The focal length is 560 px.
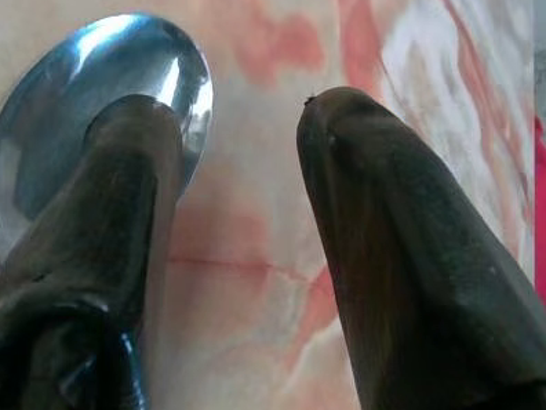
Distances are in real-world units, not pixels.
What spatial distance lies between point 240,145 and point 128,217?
8.1 cm

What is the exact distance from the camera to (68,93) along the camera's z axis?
0.11m

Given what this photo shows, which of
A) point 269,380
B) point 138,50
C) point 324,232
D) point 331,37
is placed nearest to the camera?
point 324,232

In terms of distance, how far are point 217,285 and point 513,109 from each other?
0.762 ft

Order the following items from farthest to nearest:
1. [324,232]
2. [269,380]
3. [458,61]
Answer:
1. [458,61]
2. [269,380]
3. [324,232]

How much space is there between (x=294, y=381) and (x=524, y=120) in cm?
23.1

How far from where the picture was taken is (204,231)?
0.446 feet

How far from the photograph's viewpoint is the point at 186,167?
0.443 ft

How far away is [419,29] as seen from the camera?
0.24 m

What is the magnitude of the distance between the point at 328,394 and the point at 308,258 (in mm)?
38

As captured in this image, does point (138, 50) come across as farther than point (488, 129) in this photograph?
No

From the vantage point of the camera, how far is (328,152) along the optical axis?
88 millimetres

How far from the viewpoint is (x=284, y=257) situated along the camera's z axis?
0.16 metres

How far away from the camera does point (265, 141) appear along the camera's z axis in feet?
0.52

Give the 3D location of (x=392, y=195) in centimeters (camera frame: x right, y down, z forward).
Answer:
(1.4, -0.1, 6.9)

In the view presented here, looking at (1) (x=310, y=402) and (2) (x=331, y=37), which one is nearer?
(1) (x=310, y=402)

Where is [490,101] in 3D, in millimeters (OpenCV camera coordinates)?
(107, -52, 284)

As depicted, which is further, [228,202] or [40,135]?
[228,202]

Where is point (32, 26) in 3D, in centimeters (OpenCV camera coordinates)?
(-5.0, -3.7, 11.0)

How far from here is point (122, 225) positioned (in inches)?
2.71

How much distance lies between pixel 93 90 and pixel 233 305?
63 millimetres

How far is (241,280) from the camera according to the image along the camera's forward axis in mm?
143

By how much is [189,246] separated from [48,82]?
4.9 cm
